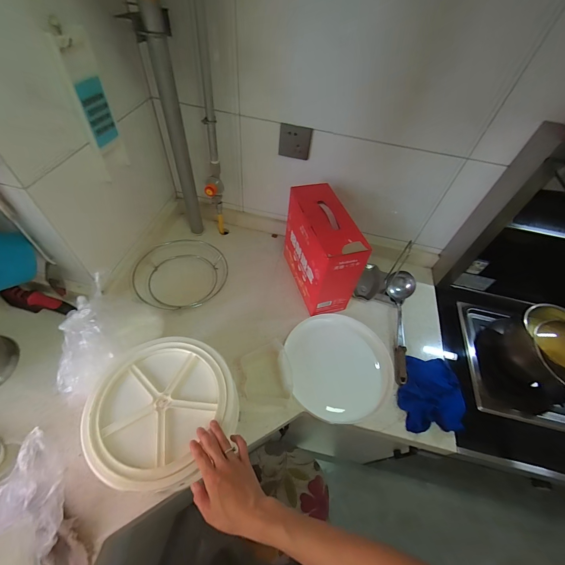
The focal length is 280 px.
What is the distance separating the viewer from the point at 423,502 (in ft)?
4.59

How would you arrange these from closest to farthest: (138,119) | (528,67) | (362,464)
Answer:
(528,67) → (138,119) → (362,464)

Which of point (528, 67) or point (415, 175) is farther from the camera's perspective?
point (415, 175)

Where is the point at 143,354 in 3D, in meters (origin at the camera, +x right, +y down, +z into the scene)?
(-0.292, 0.152, 0.584)

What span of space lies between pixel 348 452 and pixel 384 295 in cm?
82.7

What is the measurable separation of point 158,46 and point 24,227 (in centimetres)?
47.3

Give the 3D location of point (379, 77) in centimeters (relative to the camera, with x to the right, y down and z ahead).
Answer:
(25.9, -54.7, 74.5)

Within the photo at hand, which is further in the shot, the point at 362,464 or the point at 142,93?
the point at 362,464

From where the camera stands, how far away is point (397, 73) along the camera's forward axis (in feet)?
2.35

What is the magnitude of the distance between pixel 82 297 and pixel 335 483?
1300mm

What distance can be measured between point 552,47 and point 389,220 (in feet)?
1.69

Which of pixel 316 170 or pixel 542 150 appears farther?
pixel 316 170

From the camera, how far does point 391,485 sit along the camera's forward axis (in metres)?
1.45

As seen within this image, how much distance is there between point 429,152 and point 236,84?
544 millimetres

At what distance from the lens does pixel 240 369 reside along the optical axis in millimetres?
706

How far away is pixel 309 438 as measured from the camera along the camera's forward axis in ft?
4.29

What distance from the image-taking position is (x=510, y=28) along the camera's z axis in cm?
54.9

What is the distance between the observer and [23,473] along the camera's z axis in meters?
0.48

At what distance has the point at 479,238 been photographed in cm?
78.5

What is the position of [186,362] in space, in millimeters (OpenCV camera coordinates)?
(-200, 167, 580)

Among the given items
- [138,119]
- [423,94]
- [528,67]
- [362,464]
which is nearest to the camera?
[528,67]

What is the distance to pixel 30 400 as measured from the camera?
0.64 m

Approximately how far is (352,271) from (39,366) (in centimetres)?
92.6
